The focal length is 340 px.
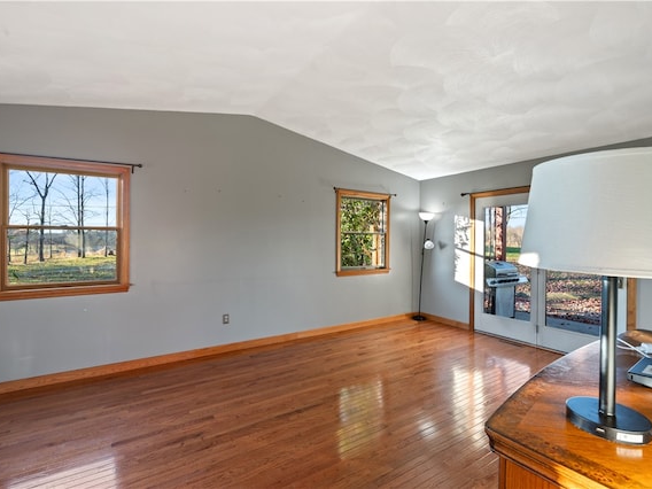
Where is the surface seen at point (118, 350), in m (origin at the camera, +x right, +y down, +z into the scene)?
(-2.12, 1.09, 3.48)

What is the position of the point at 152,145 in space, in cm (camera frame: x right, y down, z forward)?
(-187, -107, 364)

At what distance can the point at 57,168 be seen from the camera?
10.6ft

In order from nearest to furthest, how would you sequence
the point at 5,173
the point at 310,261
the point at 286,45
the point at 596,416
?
1. the point at 596,416
2. the point at 286,45
3. the point at 5,173
4. the point at 310,261

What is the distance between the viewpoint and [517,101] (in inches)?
119

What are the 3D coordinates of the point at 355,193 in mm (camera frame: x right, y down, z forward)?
(451, -779, 5110)

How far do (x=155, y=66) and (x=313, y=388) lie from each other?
10.0 feet

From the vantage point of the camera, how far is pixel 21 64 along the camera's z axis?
97.2 inches

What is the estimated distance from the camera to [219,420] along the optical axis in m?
2.54

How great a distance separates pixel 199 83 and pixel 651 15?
331 centimetres

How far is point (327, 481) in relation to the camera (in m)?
1.90

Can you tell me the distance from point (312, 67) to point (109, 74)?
5.45ft

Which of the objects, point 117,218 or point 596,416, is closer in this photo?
point 596,416

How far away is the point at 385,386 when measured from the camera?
10.2 feet

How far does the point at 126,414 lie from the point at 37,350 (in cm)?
128

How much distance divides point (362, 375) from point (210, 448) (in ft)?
5.25

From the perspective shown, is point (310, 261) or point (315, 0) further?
point (310, 261)

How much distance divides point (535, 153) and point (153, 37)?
423 cm

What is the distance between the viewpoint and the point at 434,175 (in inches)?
217

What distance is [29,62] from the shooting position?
8.07ft

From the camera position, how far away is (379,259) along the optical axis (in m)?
5.51

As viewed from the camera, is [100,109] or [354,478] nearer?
[354,478]

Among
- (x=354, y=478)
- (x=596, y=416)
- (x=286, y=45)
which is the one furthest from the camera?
(x=286, y=45)
